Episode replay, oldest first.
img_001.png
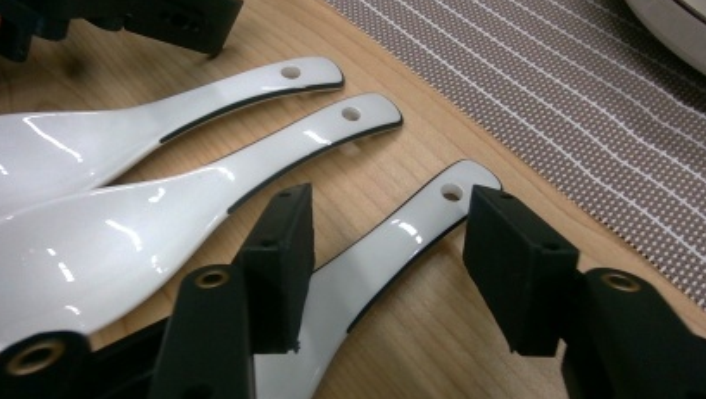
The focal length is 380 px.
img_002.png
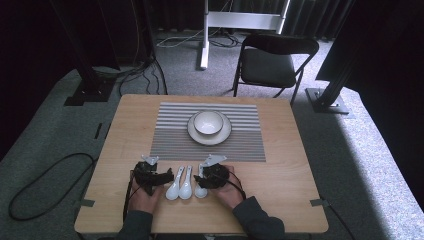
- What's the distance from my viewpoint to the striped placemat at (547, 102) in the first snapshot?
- Roughly 13.9 cm.
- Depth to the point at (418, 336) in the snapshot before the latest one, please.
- Roughly 10.3 cm.
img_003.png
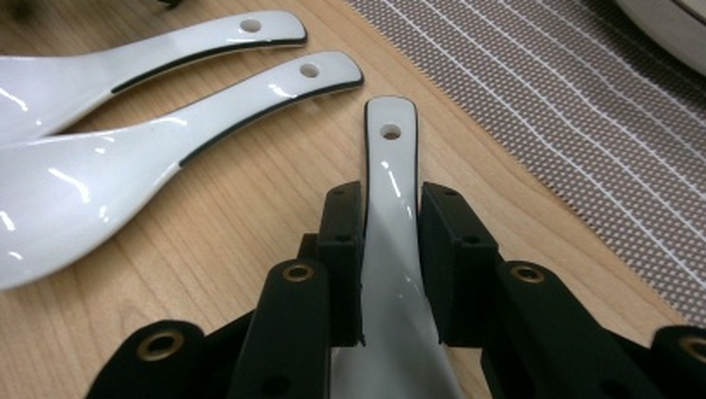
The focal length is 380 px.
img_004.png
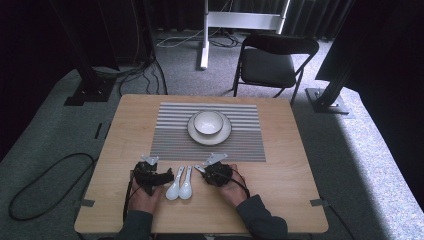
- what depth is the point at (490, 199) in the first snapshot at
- Roughly 8.4 cm.
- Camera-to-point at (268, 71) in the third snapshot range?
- Roughly 12.1 cm.
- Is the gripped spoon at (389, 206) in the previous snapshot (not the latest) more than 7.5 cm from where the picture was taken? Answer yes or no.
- Yes.
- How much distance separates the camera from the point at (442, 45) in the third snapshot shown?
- Roughly 14.3 cm.
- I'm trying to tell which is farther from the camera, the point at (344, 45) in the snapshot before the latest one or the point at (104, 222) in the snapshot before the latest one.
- The point at (344, 45) in the snapshot before the latest one.
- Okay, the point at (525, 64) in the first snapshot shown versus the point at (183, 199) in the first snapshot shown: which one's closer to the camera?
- The point at (183, 199) in the first snapshot shown.
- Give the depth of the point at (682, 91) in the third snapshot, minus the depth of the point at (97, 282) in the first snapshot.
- 3.7 cm.
